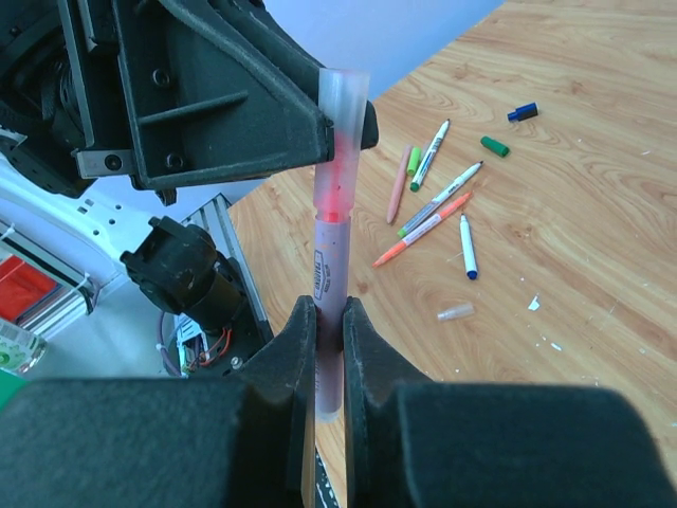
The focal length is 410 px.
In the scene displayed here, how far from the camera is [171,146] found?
0.495ft

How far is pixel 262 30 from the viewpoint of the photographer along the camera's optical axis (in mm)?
133

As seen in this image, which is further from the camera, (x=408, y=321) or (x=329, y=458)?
(x=408, y=321)

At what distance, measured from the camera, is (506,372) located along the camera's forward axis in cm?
32.4

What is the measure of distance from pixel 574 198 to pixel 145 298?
61.5 cm

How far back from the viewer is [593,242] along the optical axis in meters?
0.356

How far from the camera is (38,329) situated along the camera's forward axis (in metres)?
0.768

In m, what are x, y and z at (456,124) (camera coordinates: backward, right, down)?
(-0.557, 0.164, -0.172)

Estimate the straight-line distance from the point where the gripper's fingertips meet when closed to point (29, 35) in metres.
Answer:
0.178

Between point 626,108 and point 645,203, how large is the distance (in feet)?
0.456

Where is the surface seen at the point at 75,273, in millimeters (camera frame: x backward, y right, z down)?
(-724, -462, 39)

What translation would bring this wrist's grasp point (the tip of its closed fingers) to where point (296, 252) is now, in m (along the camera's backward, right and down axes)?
(-0.400, -0.045, -0.018)

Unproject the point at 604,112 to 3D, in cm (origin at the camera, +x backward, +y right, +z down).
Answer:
(-44.3, 29.3, -15.1)

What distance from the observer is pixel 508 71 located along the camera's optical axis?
1.891ft

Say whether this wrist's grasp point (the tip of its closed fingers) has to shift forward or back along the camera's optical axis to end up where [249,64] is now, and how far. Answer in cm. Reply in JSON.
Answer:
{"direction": "back", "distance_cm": 2.9}

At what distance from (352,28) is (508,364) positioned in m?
0.604

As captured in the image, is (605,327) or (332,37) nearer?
(605,327)

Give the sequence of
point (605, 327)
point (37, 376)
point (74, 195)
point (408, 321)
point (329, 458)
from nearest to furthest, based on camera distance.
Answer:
point (74, 195)
point (605, 327)
point (329, 458)
point (408, 321)
point (37, 376)

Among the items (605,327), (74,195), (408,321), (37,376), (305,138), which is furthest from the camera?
(37,376)

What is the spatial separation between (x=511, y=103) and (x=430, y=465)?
1.918 ft

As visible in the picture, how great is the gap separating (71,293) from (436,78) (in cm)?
77.4

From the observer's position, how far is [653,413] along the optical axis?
0.865 feet

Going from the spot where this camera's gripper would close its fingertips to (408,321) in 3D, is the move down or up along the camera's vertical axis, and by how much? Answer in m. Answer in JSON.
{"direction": "down", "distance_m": 0.048}

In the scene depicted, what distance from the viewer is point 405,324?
1.301ft

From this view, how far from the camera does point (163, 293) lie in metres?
0.417

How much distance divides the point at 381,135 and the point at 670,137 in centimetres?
35.2

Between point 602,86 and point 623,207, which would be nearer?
point 623,207
